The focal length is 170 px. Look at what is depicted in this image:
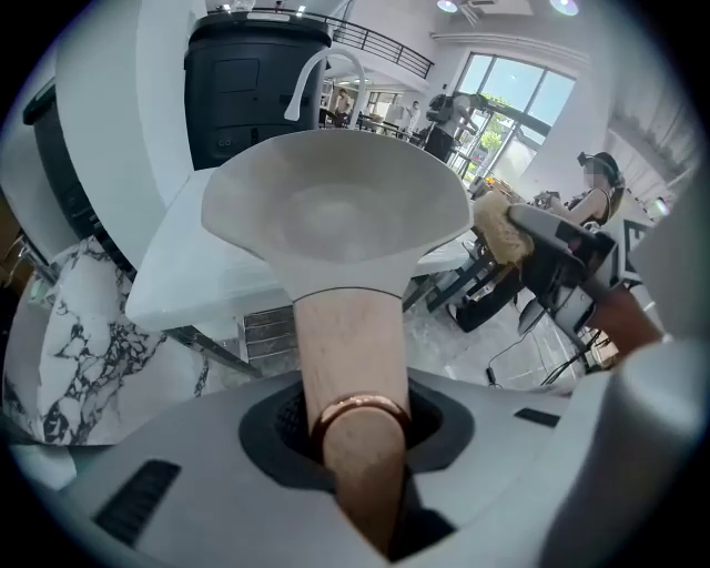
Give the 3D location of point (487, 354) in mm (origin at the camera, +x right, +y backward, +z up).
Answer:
(1207, -1230, -657)

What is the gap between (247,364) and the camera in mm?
557

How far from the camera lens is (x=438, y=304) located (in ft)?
4.07

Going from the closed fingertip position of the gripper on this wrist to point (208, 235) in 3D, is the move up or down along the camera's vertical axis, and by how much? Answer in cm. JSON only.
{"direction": "up", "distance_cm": 15.3}

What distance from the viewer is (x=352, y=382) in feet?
0.22

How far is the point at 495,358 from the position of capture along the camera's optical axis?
4.012ft

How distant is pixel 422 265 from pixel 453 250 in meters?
0.14

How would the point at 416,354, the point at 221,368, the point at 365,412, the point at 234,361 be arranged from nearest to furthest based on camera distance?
the point at 365,412
the point at 234,361
the point at 221,368
the point at 416,354

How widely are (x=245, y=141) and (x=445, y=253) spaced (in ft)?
2.63

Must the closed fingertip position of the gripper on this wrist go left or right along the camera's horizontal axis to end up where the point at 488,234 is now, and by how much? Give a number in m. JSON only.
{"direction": "right", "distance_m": 0.140}

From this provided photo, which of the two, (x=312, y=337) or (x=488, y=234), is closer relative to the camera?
(x=312, y=337)

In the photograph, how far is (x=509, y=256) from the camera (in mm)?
146

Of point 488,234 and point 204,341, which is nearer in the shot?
point 488,234

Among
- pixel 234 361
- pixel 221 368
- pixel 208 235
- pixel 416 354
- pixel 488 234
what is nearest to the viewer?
pixel 488 234

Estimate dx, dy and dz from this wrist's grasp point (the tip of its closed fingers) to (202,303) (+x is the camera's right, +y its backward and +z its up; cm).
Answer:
(-21.2, -6.7, 2.6)

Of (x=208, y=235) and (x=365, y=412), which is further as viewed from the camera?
(x=208, y=235)

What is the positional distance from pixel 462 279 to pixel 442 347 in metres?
0.56

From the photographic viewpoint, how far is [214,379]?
2.177 feet

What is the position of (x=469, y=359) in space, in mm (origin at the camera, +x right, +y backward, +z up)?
(952, -1165, -645)

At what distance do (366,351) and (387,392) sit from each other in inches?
0.85

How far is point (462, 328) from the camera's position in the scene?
130.9 cm

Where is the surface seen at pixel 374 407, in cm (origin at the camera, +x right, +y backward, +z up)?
(0.8, -6.2, -5.4)

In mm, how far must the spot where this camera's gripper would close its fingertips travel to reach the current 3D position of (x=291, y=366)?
905

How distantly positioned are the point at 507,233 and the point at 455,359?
1.35 m

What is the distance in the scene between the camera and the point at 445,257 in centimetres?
36.9

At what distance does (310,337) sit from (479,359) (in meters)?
1.69

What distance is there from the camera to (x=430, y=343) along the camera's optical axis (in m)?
1.17
